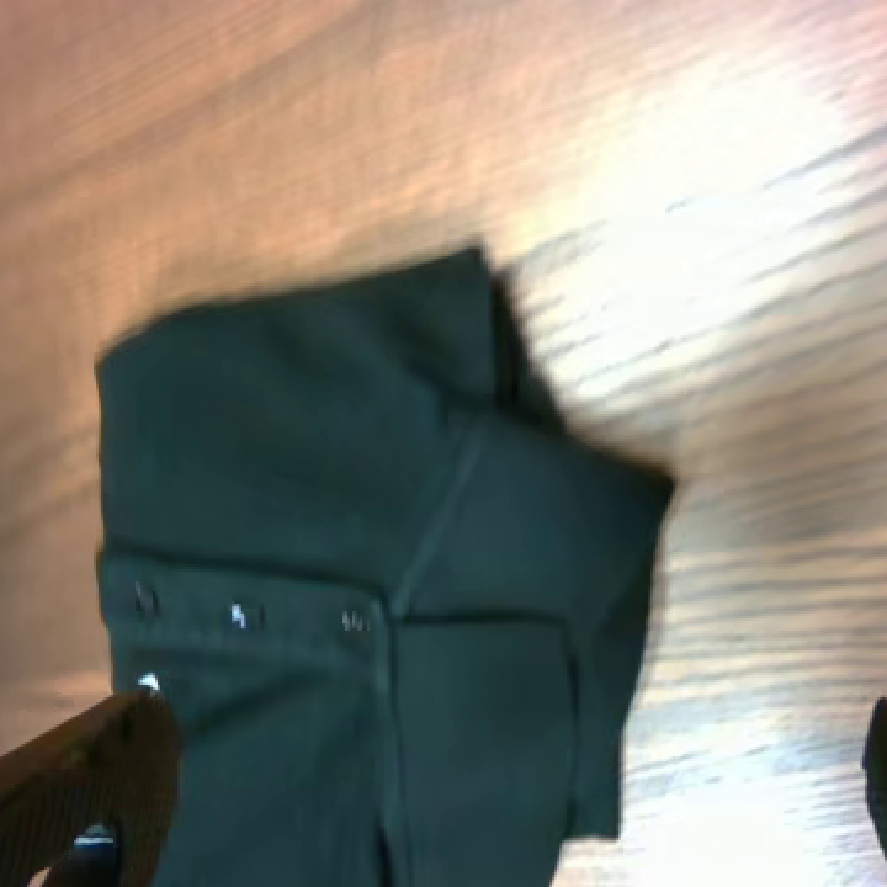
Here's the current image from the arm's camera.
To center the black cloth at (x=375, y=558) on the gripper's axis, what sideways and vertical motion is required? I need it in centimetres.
4.7 centimetres to the left / 7.0 centimetres down.
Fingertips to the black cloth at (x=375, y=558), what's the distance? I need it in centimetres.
16.8 centimetres.
